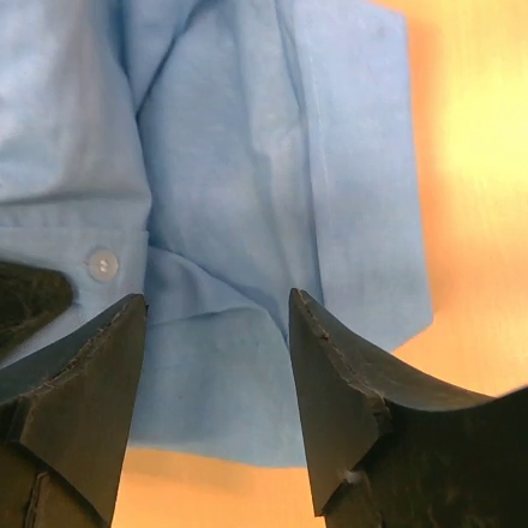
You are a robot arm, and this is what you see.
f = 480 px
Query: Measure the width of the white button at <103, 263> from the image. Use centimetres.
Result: 1.1 centimeters.
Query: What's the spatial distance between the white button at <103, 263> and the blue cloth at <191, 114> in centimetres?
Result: 7.7 centimeters.
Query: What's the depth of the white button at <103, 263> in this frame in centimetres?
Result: 16.2 centimeters.
